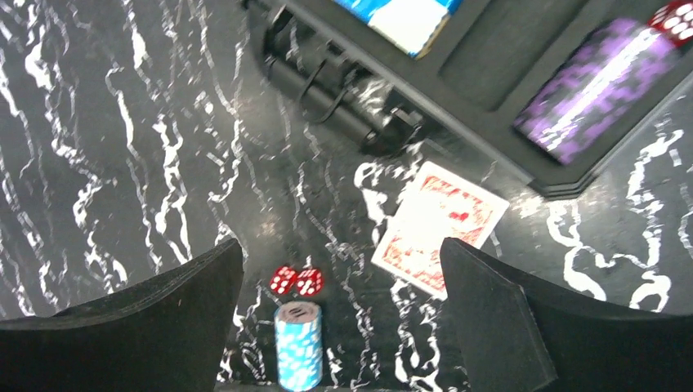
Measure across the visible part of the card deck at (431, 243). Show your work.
Actual size ≈ 9.0 cm
Opposite edges: (411, 282), (466, 180)
Size in the image = √((466 − 411)² + (282 − 180)²) = 116 px
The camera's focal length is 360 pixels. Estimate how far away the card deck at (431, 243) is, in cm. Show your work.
Distance from the camera = focal length × actual size ÷ size in the image = 360 × 9.0 ÷ 116 = 27.9 cm
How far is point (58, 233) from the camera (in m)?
0.396
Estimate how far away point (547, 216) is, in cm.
25.7
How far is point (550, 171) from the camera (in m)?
0.203
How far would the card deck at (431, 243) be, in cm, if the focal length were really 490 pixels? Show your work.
Distance from the camera = focal length × actual size ÷ size in the image = 490 × 9.0 ÷ 116 = 38.0 cm
